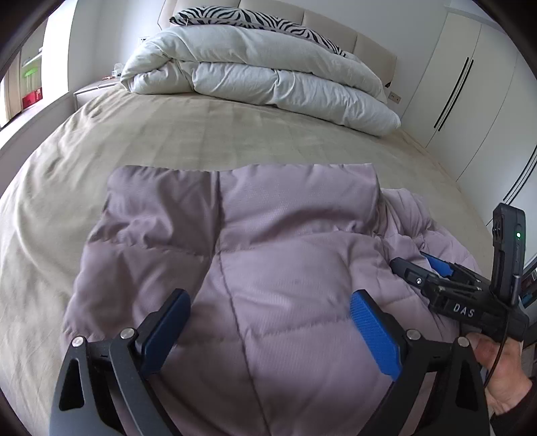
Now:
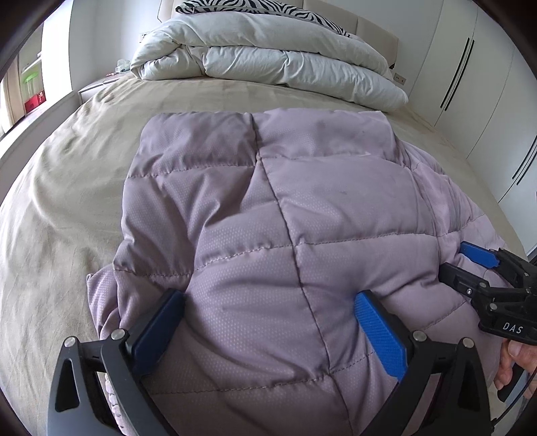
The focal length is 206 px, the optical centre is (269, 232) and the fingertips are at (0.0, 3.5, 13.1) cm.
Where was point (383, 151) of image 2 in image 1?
[354, 224]
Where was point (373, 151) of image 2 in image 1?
[343, 224]
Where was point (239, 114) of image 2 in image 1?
[206, 178]
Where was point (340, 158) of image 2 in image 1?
[302, 240]
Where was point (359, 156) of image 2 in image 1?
[324, 235]
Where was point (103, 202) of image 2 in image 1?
[77, 247]
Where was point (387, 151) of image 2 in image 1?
[361, 223]
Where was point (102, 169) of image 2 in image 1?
[78, 205]
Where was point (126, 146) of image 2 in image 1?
[102, 180]
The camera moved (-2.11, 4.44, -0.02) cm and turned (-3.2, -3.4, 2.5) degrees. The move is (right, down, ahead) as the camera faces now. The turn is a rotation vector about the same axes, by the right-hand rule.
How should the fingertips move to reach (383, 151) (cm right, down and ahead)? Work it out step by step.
In image 1: (354, 224)
Lens distortion: too large to triangulate
Depth ≈ 16.1 cm
Right of the camera ≈ 10.7 cm
Down from the camera ≈ -7.6 cm
Offset = (right, down, depth) − fingertips = (10.7, -7.6, 16.1) − (0.0, 3.5, 13.1) = (10.7, -11.1, 3.0) cm
Would the fingertips close on that exact spot? no
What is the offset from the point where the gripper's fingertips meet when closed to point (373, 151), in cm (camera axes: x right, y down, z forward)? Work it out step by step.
In image 1: (343, 224)
Lens distortion: too large to triangulate
Depth ≈ 15.9 cm
Right of the camera ≈ 9.5 cm
Down from the camera ≈ -7.4 cm
Offset = (right, down, depth) − fingertips = (9.5, -7.4, 15.9) − (0.0, 3.5, 13.1) = (9.5, -10.9, 2.8) cm
Would the fingertips close on that exact spot? no
